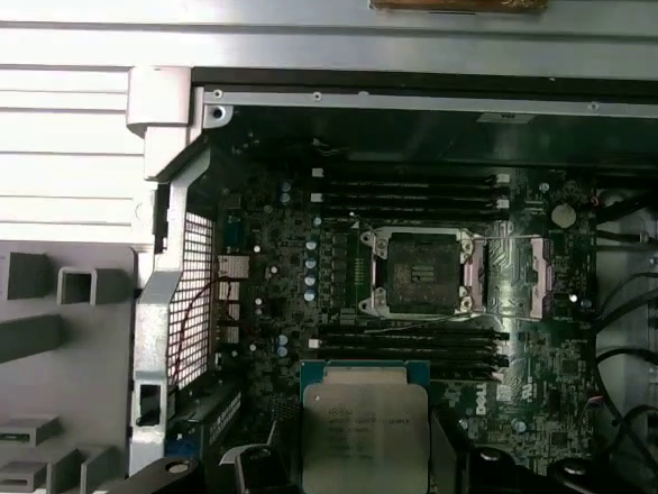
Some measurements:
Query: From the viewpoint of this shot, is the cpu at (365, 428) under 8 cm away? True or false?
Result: False
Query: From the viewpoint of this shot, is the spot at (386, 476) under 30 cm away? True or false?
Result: True
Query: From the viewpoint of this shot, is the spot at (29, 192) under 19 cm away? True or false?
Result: False
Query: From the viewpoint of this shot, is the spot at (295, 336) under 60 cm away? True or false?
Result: True
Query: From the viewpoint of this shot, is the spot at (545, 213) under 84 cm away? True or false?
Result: True
